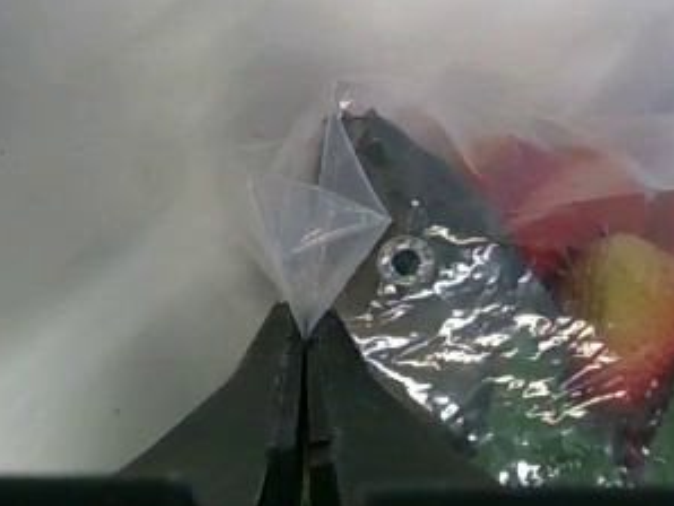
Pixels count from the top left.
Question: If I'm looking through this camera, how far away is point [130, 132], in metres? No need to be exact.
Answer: 0.17

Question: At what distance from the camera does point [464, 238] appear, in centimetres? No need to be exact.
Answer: 17

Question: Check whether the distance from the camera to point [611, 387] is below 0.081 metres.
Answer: nope

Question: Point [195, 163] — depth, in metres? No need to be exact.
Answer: 0.18

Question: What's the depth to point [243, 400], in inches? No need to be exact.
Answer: 4

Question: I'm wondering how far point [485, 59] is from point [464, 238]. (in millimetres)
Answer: 81

